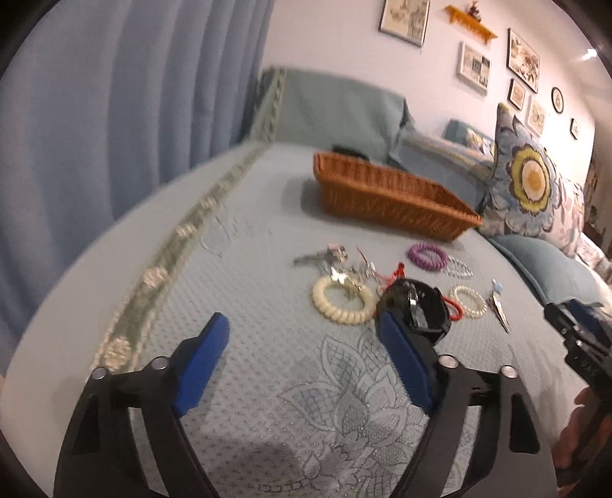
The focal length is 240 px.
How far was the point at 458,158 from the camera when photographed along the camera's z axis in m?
0.65

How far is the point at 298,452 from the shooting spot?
0.10 metres

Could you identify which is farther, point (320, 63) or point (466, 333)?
point (320, 63)

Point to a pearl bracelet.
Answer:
[468,301]

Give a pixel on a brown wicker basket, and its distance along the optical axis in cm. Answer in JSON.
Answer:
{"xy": [389, 199], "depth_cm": 28.9}

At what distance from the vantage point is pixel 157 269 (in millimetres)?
195

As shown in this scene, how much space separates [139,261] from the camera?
20.0 cm

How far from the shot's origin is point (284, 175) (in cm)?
49.7

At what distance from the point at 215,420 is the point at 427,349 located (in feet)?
0.39

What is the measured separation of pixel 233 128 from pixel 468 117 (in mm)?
1542

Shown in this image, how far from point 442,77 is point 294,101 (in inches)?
40.35

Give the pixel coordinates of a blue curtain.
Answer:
[114, 114]

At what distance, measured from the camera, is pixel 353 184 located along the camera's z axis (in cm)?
28.8

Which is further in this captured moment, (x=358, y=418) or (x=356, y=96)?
(x=356, y=96)

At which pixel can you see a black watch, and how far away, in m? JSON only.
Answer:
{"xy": [416, 310], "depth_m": 0.154}

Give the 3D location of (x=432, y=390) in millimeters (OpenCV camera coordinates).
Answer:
(41, 44, 59)

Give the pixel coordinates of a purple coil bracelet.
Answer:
(427, 256)

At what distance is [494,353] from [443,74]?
1.69 meters

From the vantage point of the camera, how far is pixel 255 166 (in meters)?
0.54

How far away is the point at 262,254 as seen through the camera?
23.9 cm

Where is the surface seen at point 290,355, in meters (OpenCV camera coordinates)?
(-0.010, 0.069, 0.150)

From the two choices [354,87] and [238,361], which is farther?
[354,87]

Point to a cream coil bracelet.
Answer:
[342,302]
